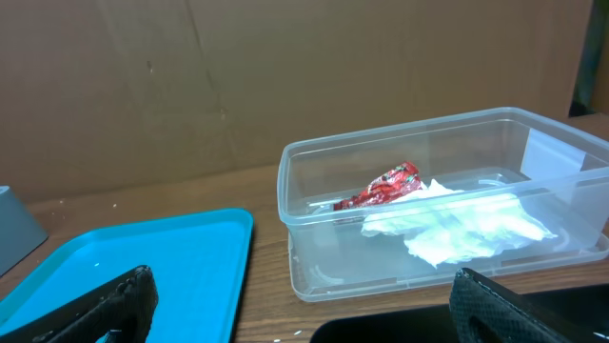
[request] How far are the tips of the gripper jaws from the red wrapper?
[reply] Around 34.2 centimetres, I'd say.
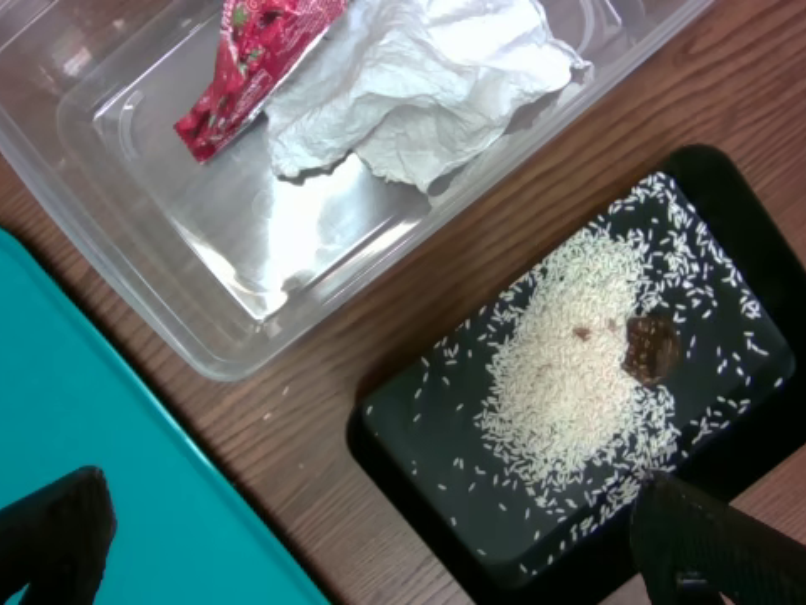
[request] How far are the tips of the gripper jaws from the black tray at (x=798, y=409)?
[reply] Around 37.2 centimetres, I'd say.
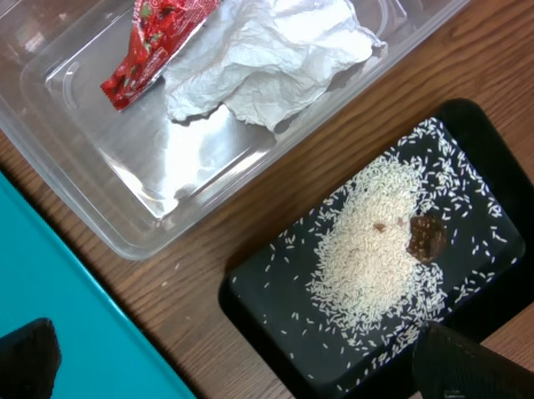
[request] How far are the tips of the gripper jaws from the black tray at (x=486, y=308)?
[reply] Around 35.1 centimetres, I'd say.
